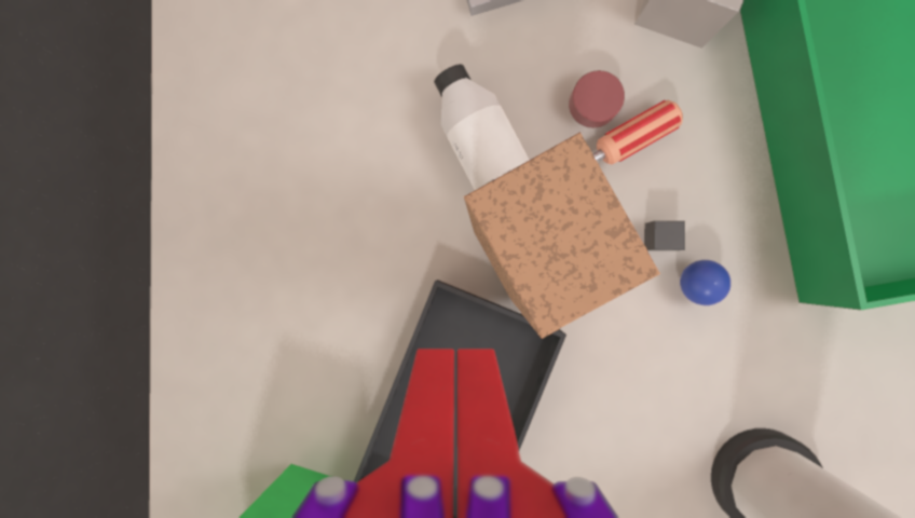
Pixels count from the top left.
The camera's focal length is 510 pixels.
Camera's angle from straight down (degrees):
3
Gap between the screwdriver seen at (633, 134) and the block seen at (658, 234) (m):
0.06
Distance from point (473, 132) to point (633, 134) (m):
0.14
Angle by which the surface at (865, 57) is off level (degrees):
0
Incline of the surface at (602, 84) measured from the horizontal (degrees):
0
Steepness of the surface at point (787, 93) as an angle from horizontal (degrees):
90
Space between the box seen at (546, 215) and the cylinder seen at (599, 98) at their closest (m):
0.08
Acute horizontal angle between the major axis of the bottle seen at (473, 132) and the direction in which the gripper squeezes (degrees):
63
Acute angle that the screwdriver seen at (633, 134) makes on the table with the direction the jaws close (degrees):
30
